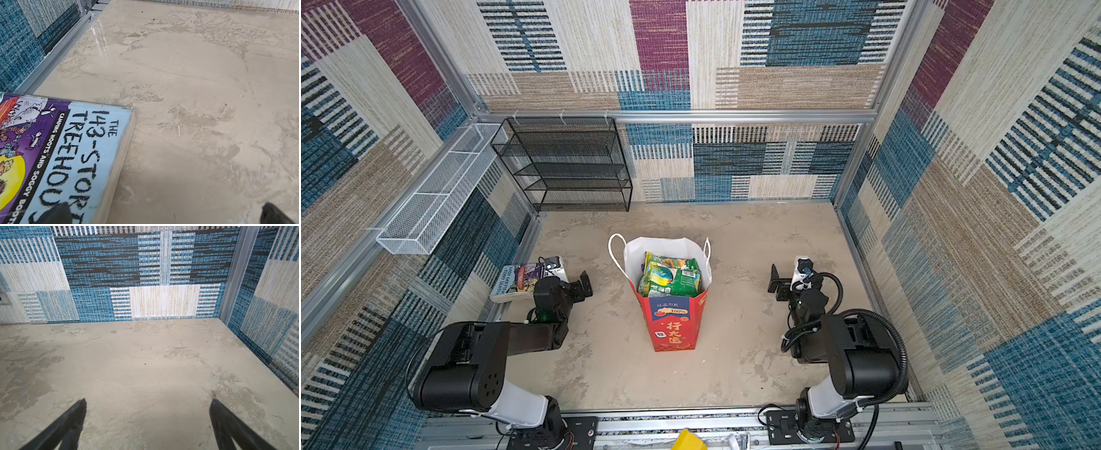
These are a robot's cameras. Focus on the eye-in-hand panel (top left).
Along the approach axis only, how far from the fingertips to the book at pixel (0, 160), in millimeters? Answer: Approximately 63 mm.
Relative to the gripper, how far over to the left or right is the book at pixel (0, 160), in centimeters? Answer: Left 13.2 cm.
